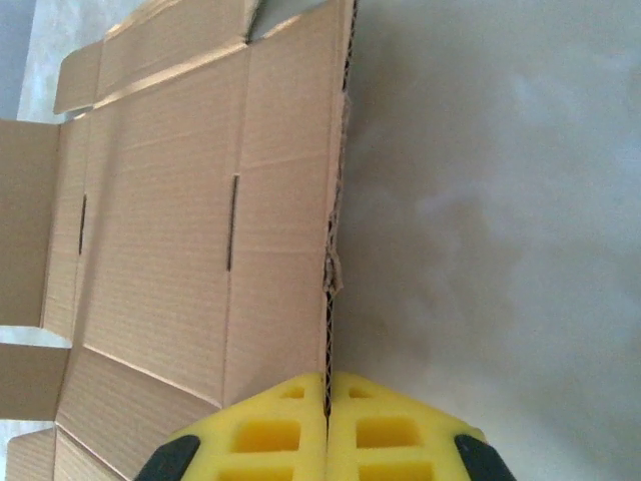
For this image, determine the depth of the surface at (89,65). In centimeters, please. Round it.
about 26 cm

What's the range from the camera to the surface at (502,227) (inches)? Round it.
about 4 in

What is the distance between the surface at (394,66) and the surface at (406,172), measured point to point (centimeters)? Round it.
about 4 cm

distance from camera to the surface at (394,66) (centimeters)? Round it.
about 12 cm

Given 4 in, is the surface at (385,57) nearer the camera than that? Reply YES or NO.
NO

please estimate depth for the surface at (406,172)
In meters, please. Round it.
about 0.12 m

